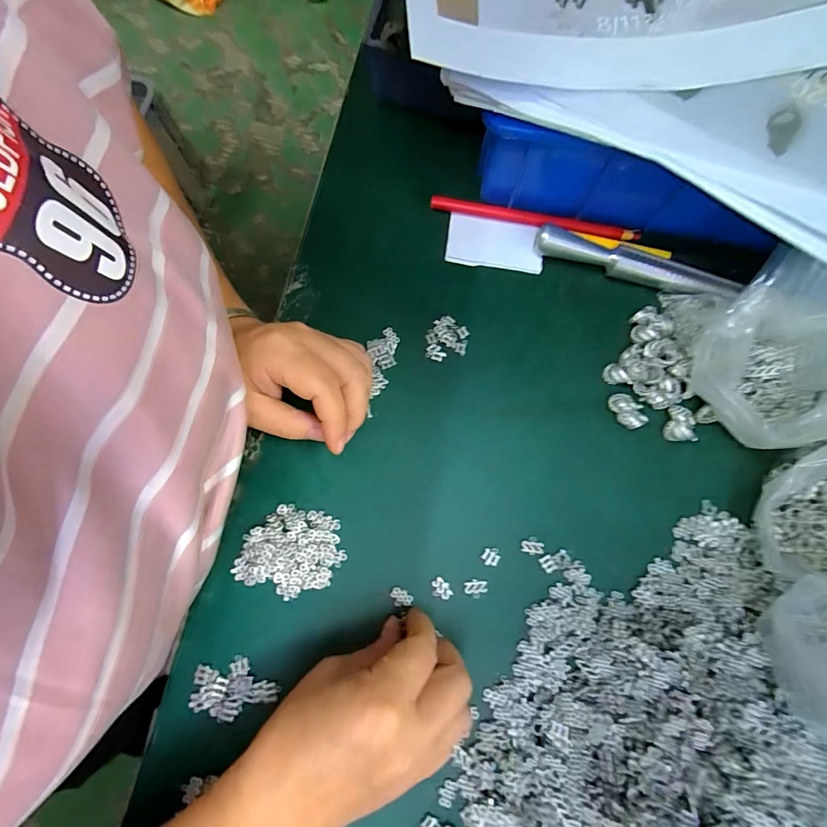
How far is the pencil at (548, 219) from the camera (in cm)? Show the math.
Opposite edges: (430, 202), (639, 237)
Physical size across the line of sight ≈ 16.8 cm
Apparent size = √((639 − 430)² + (237 − 202)²) = 212 px
Focal length ≈ 420 px
Distance from the camera = focal length × physical size / apparent size = 420 × 16.8 / 212 = 33.3 cm
